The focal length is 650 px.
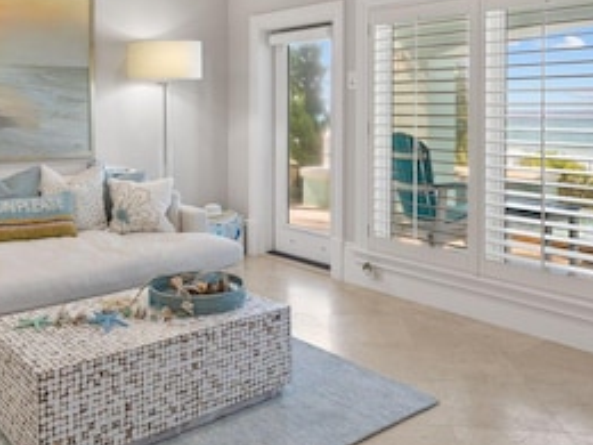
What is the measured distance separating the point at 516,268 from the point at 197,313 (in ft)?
6.79

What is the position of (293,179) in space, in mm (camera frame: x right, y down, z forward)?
(-49, -409, 5797)

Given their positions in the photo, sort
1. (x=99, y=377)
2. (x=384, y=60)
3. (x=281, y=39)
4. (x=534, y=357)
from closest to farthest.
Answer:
(x=99, y=377) < (x=534, y=357) < (x=384, y=60) < (x=281, y=39)

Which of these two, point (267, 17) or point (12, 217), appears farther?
point (267, 17)

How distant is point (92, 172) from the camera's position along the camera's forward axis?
4497 millimetres

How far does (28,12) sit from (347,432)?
11.7ft

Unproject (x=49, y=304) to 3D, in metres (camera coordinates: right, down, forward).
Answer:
(-1.29, 0.41, 3.35)

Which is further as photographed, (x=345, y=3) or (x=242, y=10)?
(x=242, y=10)

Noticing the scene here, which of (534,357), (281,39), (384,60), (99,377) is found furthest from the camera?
(281,39)

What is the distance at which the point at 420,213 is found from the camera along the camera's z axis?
4.46m

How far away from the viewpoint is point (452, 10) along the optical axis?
4.04 meters

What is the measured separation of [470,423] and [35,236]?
8.62 feet

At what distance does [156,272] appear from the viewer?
3.86 m

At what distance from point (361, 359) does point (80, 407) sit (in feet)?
5.36

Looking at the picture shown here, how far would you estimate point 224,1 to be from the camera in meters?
5.63

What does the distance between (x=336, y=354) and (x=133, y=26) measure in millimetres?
3100

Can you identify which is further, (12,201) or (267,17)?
(267,17)

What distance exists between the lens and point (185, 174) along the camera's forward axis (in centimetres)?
560

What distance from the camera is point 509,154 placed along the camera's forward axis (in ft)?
12.8

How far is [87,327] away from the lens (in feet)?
8.77

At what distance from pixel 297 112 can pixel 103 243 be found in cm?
236

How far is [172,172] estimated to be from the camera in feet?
17.9

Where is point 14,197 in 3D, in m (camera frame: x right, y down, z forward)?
(-1.87, -0.17, 4.16)
